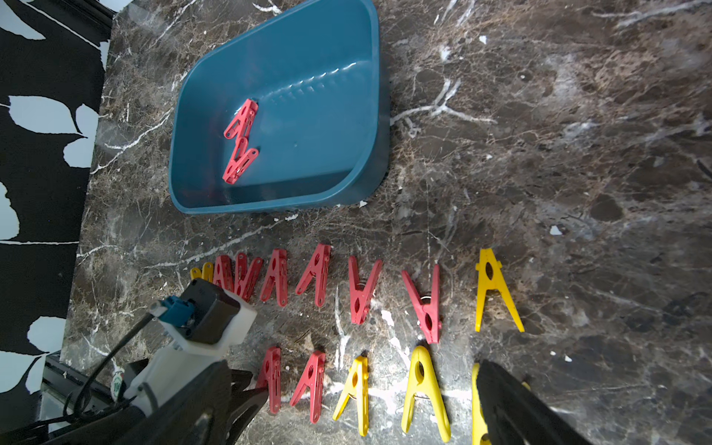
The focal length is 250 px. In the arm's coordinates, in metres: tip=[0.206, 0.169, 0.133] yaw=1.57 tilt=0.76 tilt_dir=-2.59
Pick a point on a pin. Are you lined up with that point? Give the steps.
Pin: pixel (488, 283)
Where the gripper would land if it went straight down: (419, 321)
Gap right in the image ≈ 0.050 m
Gap up in the image ≈ 0.029 m
Image right, in the arm's axes = (cos(yaw), sin(yaw)) = (cos(1.57), sin(1.57)) = (0.001, 1.000)
Image up, in the arm's axes = (-sin(yaw), cos(yaw)) = (-1.000, 0.001)
Move = gap right × image right + gap up × image up = 0.050 × (0.001, 1.000) + 0.029 × (-1.000, 0.001) = (-0.029, 0.050) m
Goal = tip + move = (0.206, 0.169) + (-0.029, 0.050) = (0.177, 0.219) m
Distance to move = √((-0.029)² + 0.050²) = 0.058 m
Lined up (within 0.02 m)? 0.058 ≥ 0.02, so no
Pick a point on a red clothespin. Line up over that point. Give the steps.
Red clothespin: pixel (317, 269)
Where the gripper would land if it went straight down: (419, 321)
Gap right in the image ≈ -0.095 m
Gap up in the image ≈ 0.038 m
Image right, in the arm's axes = (cos(yaw), sin(yaw)) = (cos(1.57), sin(1.57)) = (0.001, 1.000)
Image up, in the arm's axes = (-sin(yaw), cos(yaw)) = (-1.000, 0.001)
Move = gap right × image right + gap up × image up = -0.095 × (0.001, 1.000) + 0.038 × (-1.000, 0.001) = (-0.038, -0.095) m
Goal = tip + move = (0.206, 0.169) + (-0.038, -0.095) = (0.168, 0.074) m
Distance to move = √((-0.038)² + (-0.095)²) = 0.102 m
Already lined up (within 0.02 m)? 0.102 ≥ 0.02, so no
